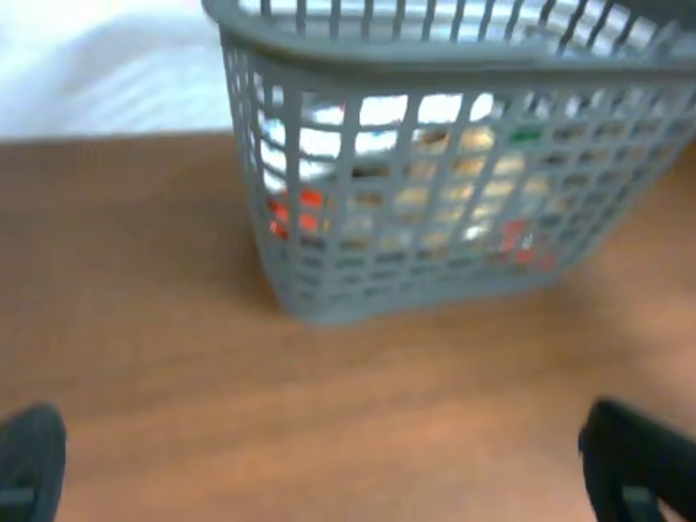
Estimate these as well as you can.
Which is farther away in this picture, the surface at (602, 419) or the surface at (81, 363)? the surface at (81, 363)
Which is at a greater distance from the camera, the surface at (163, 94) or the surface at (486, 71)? the surface at (163, 94)
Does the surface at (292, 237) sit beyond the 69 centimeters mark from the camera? no
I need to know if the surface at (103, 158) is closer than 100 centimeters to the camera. yes
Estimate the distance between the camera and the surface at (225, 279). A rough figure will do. 47 centimeters
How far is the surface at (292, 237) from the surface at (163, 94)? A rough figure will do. 39 centimeters
